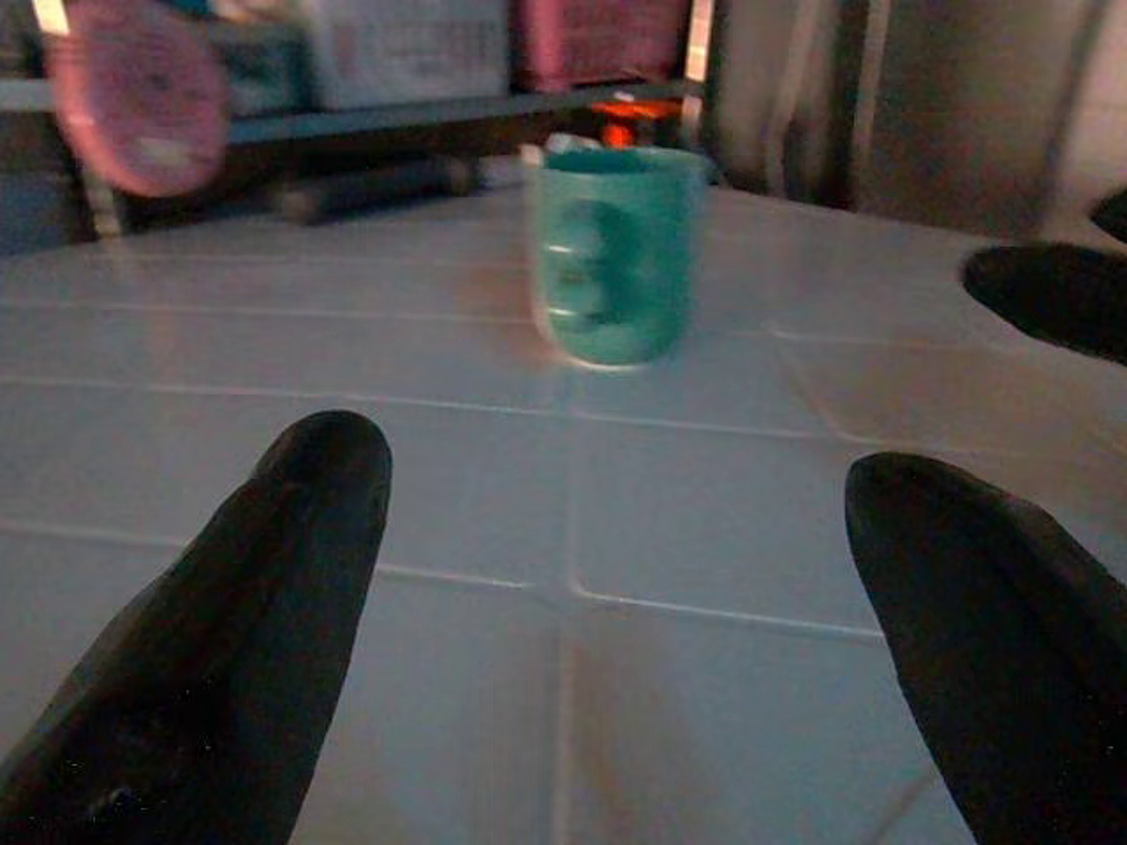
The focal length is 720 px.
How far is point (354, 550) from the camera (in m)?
0.087
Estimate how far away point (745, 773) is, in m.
0.152
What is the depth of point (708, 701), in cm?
16.9
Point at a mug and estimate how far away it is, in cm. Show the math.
Location: (611, 254)
Opposite edges: (533, 246), (694, 263)
Size in pixels = √((694 − 533)² + (263 − 246)²) = 162 px
Actual size ≈ 7.1 cm
Depth = focal length × actual size / size in pixels = 720 × 7.1 / 162 = 31.6 cm
